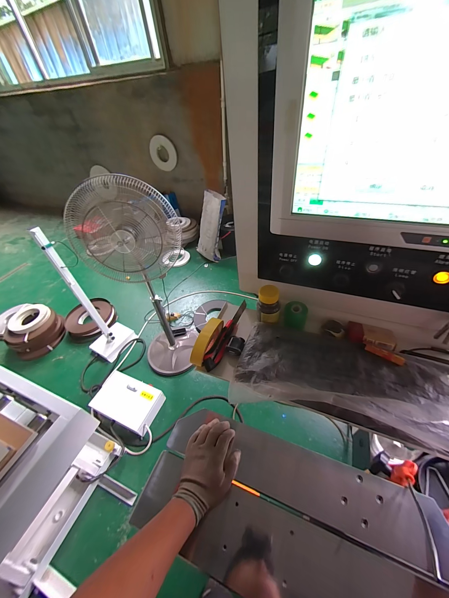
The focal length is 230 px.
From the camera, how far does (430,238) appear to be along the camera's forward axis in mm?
385

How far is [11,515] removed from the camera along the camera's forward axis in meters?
0.569

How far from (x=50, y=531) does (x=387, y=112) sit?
6.172 ft

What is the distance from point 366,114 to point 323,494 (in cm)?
78.2

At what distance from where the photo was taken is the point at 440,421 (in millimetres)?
358

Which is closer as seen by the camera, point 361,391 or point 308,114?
point 308,114

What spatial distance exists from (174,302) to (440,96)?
2079 millimetres

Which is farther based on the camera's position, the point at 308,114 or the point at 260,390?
the point at 260,390

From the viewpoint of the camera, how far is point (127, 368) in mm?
1690

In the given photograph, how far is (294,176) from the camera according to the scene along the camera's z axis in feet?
1.335

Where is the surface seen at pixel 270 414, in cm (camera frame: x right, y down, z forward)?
(28.8, 72.2, 143.5)

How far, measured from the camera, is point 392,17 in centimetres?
26.2

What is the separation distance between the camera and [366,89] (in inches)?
12.11

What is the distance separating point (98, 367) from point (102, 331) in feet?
0.899

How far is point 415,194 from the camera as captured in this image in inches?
14.09

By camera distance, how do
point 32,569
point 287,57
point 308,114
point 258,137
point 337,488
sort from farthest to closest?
1. point 32,569
2. point 337,488
3. point 258,137
4. point 308,114
5. point 287,57

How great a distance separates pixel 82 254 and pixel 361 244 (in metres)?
1.186

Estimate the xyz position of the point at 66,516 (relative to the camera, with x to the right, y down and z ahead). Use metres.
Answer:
(-0.759, 1.049, 1.111)

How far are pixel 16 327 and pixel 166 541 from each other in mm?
1980

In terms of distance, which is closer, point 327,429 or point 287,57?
point 287,57

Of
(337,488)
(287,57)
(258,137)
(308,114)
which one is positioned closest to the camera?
(287,57)

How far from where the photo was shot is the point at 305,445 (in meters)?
1.304

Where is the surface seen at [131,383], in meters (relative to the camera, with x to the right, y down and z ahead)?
(-0.602, 0.548, 1.497)
